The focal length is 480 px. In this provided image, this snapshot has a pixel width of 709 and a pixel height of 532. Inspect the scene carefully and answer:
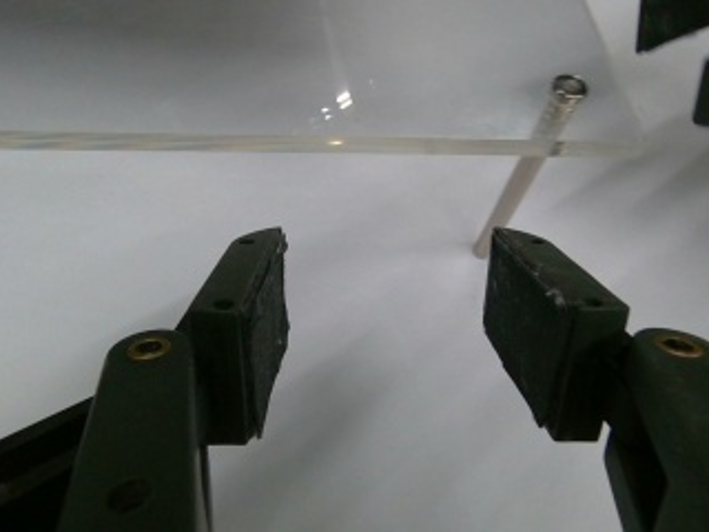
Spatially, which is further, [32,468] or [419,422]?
[419,422]

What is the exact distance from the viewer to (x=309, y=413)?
0.415 ft

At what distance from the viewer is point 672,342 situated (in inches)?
2.58

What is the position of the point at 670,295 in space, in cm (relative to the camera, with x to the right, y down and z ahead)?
(11.7, 1.1, 17.7)

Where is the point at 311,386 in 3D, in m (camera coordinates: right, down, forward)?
(-0.012, 0.033, 0.130)

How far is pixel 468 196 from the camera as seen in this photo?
17.9cm

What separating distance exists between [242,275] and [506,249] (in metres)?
0.048

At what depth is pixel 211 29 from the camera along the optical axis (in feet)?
0.637

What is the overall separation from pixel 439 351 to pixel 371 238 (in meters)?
0.043

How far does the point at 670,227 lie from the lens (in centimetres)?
19.6

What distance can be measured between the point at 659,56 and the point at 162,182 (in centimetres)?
27.3

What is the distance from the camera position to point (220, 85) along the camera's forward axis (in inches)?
7.05

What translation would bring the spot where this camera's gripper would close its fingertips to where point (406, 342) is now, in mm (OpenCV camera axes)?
(5, 15, 30)

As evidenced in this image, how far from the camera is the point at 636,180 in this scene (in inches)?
8.13

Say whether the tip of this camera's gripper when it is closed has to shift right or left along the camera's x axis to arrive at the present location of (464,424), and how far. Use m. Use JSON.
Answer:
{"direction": "right", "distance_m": 0.021}

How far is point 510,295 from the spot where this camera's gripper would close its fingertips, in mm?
32

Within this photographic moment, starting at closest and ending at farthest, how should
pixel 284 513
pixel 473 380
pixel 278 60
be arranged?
pixel 284 513 < pixel 473 380 < pixel 278 60

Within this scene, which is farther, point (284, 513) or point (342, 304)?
point (342, 304)

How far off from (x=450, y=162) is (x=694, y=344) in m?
0.132

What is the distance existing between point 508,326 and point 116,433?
6.7cm

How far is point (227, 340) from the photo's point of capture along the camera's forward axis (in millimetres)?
69

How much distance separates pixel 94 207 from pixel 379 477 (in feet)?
0.368

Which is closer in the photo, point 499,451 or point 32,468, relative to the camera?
point 32,468

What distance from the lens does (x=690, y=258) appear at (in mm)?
189

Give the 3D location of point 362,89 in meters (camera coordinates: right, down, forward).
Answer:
(0.003, -0.072, 0.195)

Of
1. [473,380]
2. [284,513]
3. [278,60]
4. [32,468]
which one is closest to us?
[32,468]

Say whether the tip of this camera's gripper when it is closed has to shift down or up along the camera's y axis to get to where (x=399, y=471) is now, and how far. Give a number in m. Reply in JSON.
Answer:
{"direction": "down", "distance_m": 0.046}
